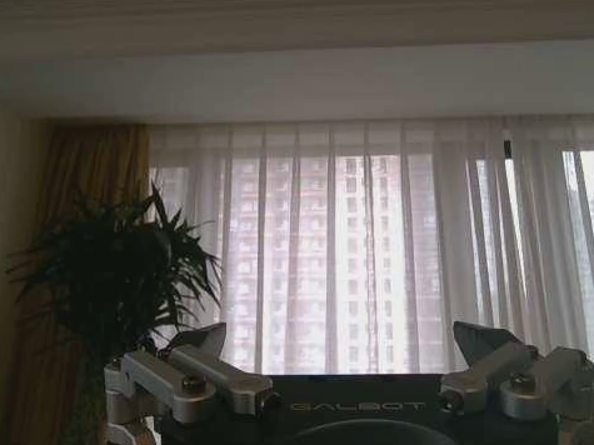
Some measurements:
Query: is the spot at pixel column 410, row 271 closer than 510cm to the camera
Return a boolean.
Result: true
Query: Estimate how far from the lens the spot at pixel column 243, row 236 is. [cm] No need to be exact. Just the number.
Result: 255
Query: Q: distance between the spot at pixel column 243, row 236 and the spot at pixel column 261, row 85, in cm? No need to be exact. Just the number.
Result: 80
